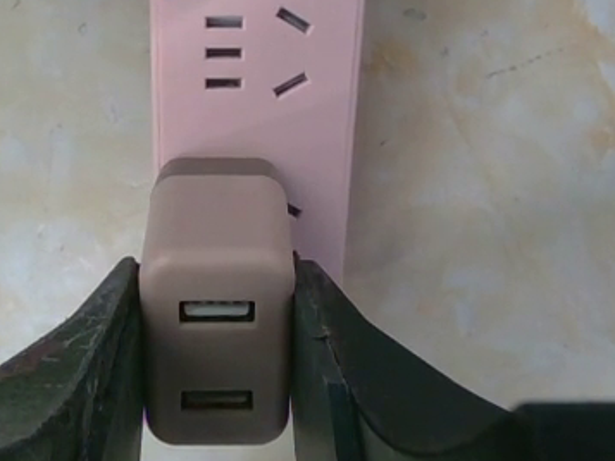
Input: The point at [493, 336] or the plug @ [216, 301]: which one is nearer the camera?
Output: plug @ [216, 301]
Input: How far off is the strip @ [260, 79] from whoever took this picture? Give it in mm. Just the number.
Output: 149
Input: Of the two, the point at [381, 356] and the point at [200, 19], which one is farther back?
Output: point at [200, 19]
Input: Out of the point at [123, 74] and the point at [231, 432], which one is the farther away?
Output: point at [123, 74]
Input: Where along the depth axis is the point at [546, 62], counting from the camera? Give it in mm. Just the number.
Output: 203
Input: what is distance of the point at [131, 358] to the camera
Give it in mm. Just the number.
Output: 97
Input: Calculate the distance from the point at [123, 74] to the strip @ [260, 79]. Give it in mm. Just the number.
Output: 77
